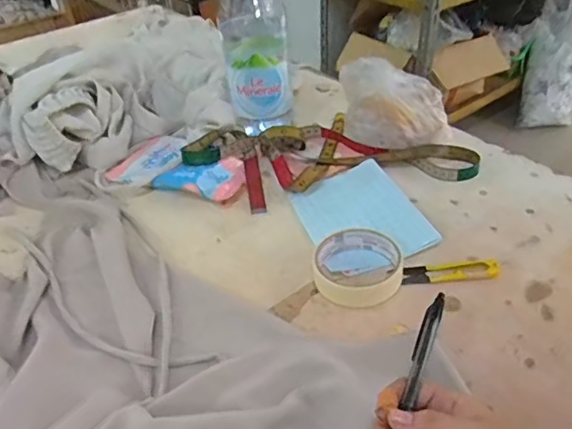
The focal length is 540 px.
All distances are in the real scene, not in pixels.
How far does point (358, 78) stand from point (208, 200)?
235mm

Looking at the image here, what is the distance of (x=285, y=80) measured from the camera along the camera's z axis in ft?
2.284

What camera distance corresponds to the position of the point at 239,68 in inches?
26.47

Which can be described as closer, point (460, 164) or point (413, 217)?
point (413, 217)

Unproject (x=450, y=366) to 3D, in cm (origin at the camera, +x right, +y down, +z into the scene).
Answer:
(13.1, 12.1, 41.8)

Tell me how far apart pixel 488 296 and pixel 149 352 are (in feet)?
1.001

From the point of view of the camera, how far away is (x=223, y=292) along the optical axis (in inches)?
20.15

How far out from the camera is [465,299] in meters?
0.486

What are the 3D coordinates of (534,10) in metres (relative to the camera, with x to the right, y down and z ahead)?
(0.968, -0.792, 2.031)

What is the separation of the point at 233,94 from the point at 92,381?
409 millimetres

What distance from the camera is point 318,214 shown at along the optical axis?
23.67 inches

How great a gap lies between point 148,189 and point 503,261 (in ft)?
1.345

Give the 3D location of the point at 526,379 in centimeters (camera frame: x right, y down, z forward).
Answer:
(19.3, 13.2, 41.7)

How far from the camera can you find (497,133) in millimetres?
2014

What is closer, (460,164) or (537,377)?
(537,377)

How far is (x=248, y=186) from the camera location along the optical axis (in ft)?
2.097

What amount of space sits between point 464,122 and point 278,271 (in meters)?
1.622

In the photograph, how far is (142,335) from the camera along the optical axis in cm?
47.5

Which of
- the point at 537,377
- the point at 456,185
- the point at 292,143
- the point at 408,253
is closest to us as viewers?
the point at 537,377

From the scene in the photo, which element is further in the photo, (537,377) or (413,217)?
(413,217)

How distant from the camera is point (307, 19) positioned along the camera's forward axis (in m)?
2.220

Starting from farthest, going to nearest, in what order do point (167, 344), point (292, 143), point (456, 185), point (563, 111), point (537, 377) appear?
point (563, 111), point (292, 143), point (456, 185), point (167, 344), point (537, 377)

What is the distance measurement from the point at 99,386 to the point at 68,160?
334 mm
